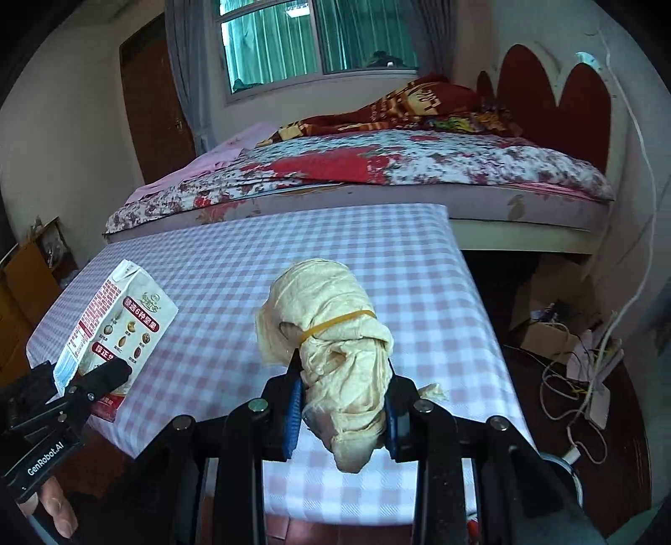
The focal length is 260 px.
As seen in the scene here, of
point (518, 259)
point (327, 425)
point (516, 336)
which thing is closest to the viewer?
point (327, 425)

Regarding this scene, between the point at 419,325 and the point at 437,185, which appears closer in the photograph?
the point at 419,325

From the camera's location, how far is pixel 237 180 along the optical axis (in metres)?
0.619

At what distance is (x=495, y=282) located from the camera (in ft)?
2.917

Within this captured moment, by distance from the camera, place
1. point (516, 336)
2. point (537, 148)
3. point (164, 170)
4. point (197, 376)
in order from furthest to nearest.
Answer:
1. point (164, 170)
2. point (516, 336)
3. point (537, 148)
4. point (197, 376)

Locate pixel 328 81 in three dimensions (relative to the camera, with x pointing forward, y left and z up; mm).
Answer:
(1455, 71, 1541)

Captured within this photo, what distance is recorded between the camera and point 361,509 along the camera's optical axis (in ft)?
0.449

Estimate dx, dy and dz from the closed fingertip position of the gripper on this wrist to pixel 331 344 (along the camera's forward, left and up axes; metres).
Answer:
(-0.033, 0.004, 0.016)

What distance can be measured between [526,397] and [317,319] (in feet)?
2.475

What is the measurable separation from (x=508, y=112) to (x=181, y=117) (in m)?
2.436

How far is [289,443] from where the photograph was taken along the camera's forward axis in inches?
2.59

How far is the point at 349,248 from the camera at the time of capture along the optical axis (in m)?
0.405

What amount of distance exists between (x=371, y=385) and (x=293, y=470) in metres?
0.144

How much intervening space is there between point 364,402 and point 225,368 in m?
0.225

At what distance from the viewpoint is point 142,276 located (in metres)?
0.127

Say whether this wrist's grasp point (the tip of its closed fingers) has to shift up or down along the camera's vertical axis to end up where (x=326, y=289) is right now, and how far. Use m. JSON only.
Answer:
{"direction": "up", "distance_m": 0.037}

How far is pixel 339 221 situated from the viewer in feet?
1.584

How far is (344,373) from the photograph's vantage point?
8.7 cm

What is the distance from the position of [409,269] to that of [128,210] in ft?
3.278

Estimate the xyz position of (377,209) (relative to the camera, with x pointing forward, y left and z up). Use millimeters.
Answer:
(507, -80, 164)

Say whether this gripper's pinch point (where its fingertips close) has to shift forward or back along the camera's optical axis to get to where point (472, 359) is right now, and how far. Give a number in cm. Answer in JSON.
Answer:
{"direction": "forward", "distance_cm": 8.9}

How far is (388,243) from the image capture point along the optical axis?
399mm

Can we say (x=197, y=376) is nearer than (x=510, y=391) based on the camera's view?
No

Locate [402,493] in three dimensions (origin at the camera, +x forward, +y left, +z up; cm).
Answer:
(14.0, -4.7, -14.9)

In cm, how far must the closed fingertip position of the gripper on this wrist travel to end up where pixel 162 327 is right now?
12.3

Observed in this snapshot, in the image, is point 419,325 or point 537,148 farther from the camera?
point 537,148

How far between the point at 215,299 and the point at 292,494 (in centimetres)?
29.0
